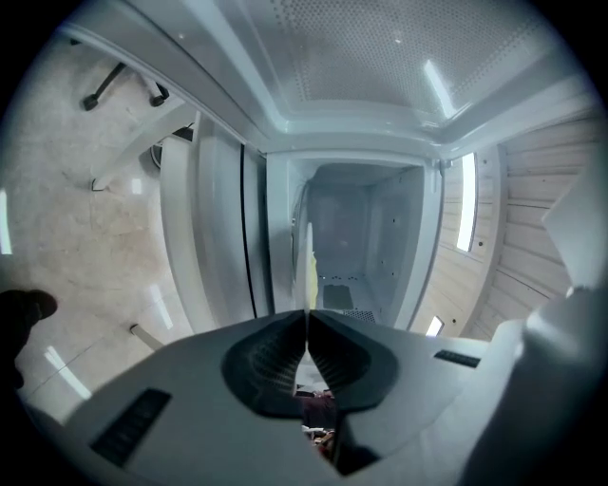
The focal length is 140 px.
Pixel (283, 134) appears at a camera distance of 128 mm.
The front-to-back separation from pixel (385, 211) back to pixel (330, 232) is 113 mm.
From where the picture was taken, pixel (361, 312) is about 260 mm away.
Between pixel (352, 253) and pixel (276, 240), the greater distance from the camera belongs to pixel (352, 253).
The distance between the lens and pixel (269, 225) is 182 mm.
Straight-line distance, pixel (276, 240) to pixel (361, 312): 224 mm.
